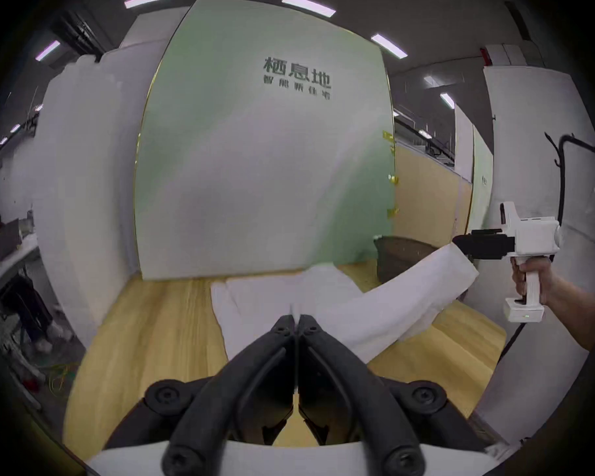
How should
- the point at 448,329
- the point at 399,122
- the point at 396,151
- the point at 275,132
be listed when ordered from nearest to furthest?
the point at 448,329
the point at 275,132
the point at 396,151
the point at 399,122

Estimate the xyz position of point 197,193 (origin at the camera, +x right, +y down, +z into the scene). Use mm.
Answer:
(-326, -145, 540)

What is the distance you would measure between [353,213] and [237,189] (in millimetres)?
509

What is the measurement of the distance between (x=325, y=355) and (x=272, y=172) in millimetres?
640

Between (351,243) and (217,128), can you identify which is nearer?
(217,128)

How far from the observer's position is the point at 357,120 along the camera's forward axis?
2.429ft

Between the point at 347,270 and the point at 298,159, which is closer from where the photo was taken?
the point at 298,159

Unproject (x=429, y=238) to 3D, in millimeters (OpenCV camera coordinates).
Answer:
(987, -4, 1166)

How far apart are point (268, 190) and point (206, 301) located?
417 millimetres

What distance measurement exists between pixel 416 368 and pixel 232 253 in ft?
2.107

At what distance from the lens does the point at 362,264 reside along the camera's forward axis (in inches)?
33.37

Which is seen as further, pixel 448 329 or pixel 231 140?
pixel 231 140

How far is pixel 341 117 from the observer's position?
705mm

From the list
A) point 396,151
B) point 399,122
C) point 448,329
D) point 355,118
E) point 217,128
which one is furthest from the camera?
point 399,122

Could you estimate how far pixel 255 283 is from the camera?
0.597 metres

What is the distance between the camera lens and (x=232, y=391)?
0.044 meters

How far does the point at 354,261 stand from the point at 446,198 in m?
1.072

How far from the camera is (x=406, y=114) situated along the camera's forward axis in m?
4.533

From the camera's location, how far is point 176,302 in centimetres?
43.5

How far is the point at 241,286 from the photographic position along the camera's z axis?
56.8 centimetres

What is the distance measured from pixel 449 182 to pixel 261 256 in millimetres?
1549

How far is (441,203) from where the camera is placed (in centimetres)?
115.6

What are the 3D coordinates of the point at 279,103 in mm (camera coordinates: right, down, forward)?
(-65, -512, 589)
